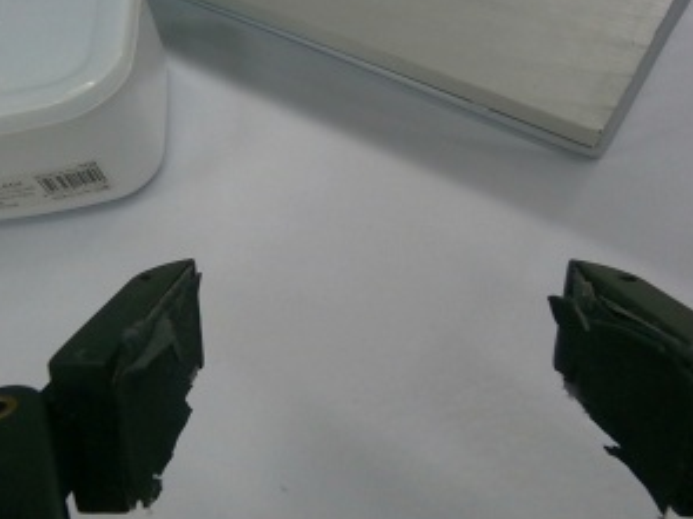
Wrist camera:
pixel (50, 41) distance from lens	19.8 cm
pixel (212, 111) depth (from camera)	26.4 cm
farther one between pixel (677, 416) and pixel (574, 247)	Pixel (574, 247)
pixel (245, 447) or pixel (15, 233) in front	Pixel (245, 447)
